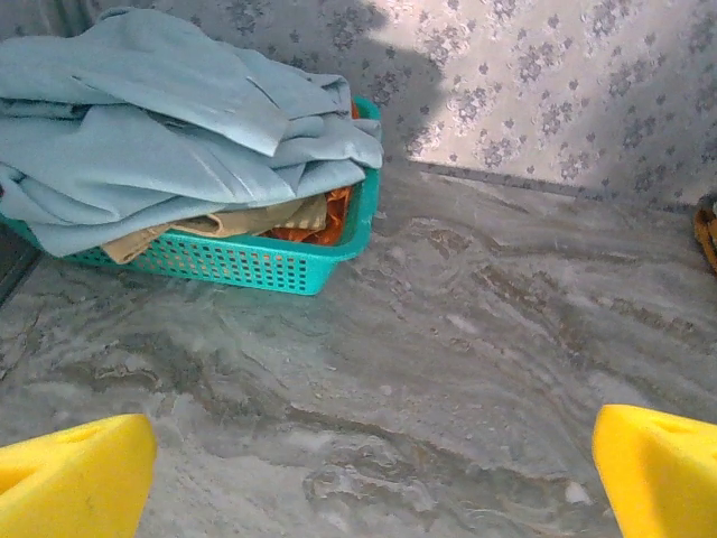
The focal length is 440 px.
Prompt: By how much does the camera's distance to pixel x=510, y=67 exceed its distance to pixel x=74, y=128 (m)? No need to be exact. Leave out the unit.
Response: 0.20

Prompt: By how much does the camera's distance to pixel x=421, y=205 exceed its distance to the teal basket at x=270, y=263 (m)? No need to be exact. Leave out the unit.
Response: 0.18

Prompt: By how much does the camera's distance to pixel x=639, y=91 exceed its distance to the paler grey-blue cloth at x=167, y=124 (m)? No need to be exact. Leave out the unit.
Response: 0.20

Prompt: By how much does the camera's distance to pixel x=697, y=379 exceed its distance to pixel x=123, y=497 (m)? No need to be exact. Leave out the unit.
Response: 0.37

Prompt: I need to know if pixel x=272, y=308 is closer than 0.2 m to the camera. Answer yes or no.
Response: No

